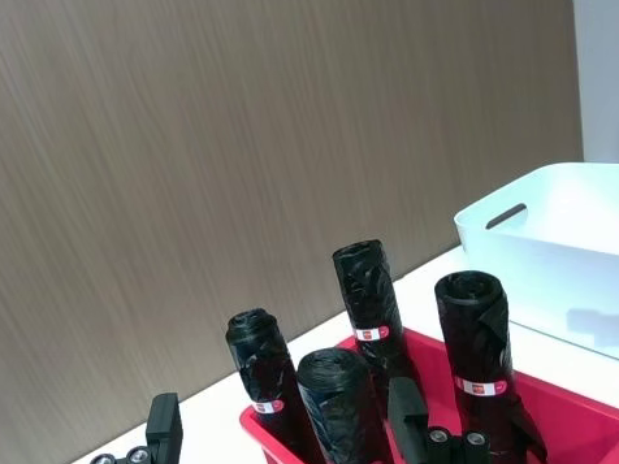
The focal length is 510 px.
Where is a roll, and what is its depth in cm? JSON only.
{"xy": [471, 296], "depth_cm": 32.7}
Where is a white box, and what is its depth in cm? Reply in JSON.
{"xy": [594, 283], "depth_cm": 43.1}
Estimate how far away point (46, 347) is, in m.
0.52
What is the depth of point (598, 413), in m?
0.33
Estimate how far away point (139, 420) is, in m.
0.58
